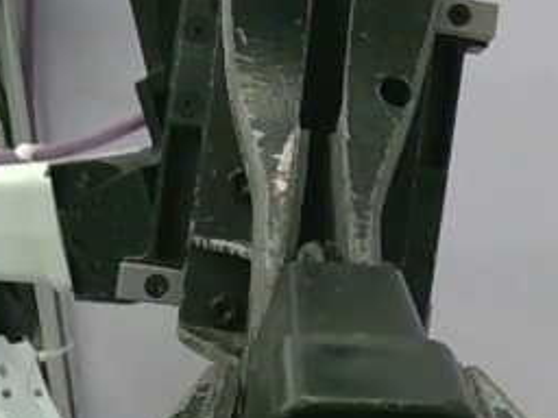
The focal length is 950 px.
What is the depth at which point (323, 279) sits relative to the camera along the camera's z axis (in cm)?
13.1

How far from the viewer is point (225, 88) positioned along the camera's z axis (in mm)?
225

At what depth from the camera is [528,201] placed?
0.667 metres

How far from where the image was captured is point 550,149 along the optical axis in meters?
0.653

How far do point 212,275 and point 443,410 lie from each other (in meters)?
0.136

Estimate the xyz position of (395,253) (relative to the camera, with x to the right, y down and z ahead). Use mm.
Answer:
(28, 11, 219)

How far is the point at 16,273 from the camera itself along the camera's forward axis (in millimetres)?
431

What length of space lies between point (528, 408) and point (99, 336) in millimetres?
371

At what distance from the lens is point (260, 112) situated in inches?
7.71

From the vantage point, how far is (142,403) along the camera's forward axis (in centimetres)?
82.9

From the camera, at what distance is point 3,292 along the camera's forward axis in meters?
0.557

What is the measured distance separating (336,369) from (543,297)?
0.612 m

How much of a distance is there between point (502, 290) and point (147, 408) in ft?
1.096

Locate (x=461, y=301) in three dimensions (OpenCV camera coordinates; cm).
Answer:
(13.9, 7.1, 70.3)

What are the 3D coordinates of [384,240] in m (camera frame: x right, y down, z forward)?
(0.025, 0.007, 0.215)

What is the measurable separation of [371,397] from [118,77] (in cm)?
67.7

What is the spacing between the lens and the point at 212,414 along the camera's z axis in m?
0.126
